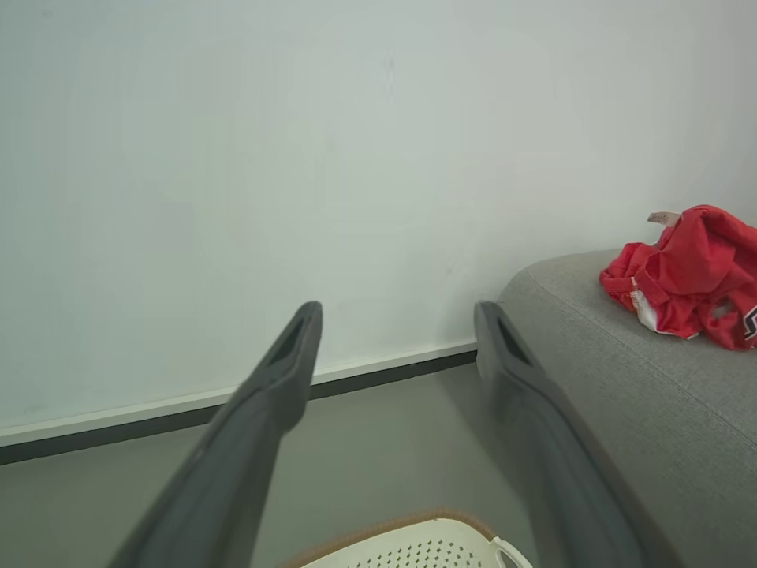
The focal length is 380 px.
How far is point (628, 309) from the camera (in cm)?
50.3
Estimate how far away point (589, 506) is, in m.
0.062
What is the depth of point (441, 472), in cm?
65.2
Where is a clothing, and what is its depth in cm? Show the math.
Pixel: (719, 282)
Endpoints: (686, 338), (744, 223)
Apparent span = sqrt((744 - 686)^2 + (338 - 223)^2) = 129 px
Actual span ≈ 14.0 cm
Distance = focal length * actual span / apparent span = 380 * 14.0 / 129 = 41.2 cm
